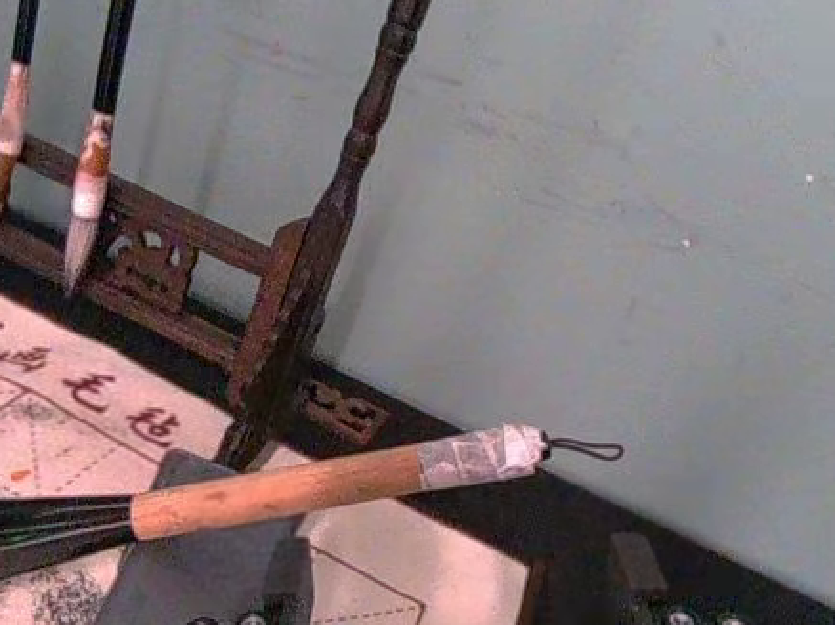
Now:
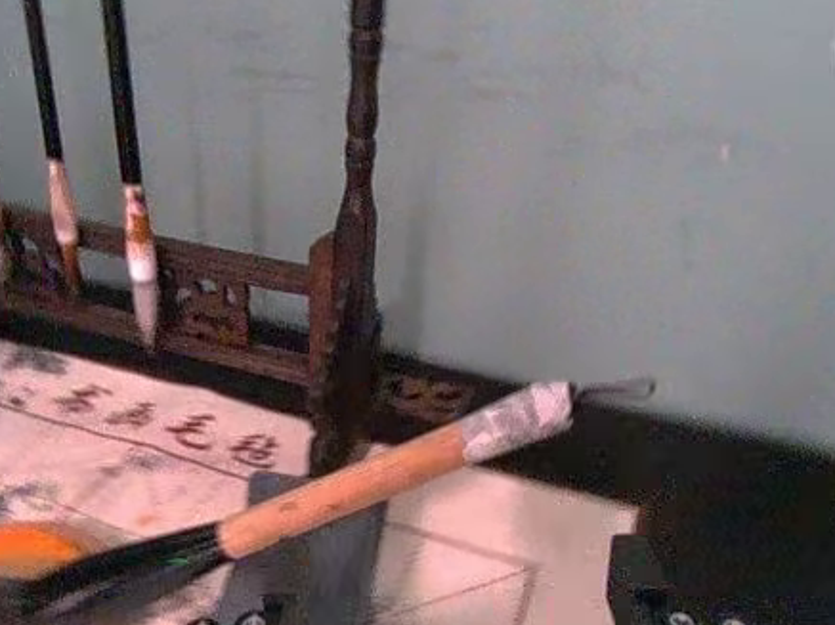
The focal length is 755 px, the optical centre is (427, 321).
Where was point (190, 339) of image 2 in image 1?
[114, 291]
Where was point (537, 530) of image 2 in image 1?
[434, 570]
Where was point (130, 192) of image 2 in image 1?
[99, 120]
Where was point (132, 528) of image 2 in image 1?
[4, 481]
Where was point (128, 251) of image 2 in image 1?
[78, 181]
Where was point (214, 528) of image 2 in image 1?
[127, 502]
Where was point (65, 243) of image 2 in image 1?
[5, 154]
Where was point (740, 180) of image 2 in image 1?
[694, 272]
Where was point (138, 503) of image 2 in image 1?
[14, 455]
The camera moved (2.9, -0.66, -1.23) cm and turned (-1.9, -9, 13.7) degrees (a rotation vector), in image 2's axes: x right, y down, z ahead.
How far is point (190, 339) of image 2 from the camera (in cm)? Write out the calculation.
Same point in image 1: (114, 291)
Lens distortion: small
With the camera's turn undone = (114, 291) rotated by (1.9, 9, -13.7) degrees = (243, 326)
Disparity in x = 243 − 190 = 53 px
Pixels from centre = 243 − 427 = -184 px
Depth = (focal length × move right − pixels from centre × move ahead) / disparity = (755 × 2.9 − (-184) × (-1.23)) / 53 = (2189.5 − 226.32) / 53 = 1963.18 / 53 = 37.0 cm
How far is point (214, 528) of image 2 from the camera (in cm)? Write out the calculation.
Same point in image 1: (127, 502)
Lens distortion: small
With the camera's turn undone = (127, 502) rotated by (1.9, 9, -13.7) degrees = (303, 517)
Disparity in x = 303 − 214 = 89 px
Pixels from centre = 303 − 427 = -124 px
Depth = (focal length × move right − pixels from centre × move ahead) / disparity = (755 × 2.9 − (-124) × (-1.23)) / 89 = (2189.5 − 152.52) / 89 = 2036.98 / 89 = 22.9 cm
